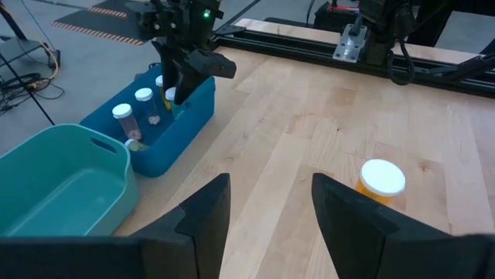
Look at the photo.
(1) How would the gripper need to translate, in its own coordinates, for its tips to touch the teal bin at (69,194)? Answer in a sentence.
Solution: Go 25.4 cm to the left, 12.7 cm down and 19.4 cm forward.
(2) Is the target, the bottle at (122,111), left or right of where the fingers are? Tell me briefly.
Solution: Pretty sure it's left.
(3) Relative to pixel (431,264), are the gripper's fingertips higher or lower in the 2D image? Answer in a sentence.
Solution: In the 2D image, the gripper's fingertips appear higher than pixel (431,264).
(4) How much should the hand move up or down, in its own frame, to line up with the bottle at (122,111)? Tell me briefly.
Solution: It's 2.6 cm down.
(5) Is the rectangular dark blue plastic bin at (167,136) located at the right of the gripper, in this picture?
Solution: no
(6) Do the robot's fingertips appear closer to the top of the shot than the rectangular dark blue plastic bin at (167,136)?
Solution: No.
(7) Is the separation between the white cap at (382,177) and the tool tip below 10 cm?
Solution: no
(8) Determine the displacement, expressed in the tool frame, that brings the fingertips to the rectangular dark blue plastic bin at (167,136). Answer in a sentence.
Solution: Shift 12.0 cm to the left, 5.2 cm down and 21.8 cm forward.
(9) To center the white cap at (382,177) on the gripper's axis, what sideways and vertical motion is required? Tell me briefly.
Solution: Move 13.2 cm to the right and 7.1 cm down.
